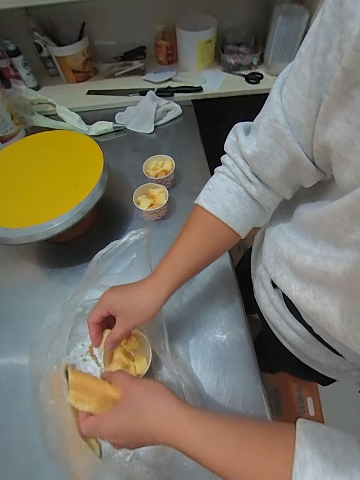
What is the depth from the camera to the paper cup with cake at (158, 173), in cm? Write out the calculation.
Opposite edges: (166, 155), (166, 188)
True span across the line of sight ≈ 9.0 cm
Span in pixels = 188 - 155 = 33 px
Focal length ≈ 230 px
Distance = focal length × true span / span in pixels = 230 × 9.0 / 33 = 62.7 cm
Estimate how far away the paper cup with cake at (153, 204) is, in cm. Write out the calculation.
Opposite edges: (151, 182), (151, 220)
True span across the line of sight ≈ 9.6 cm
Span in pixels = 220 - 182 = 38 px
Distance = focal length × true span / span in pixels = 230 × 9.6 / 38 = 58.1 cm
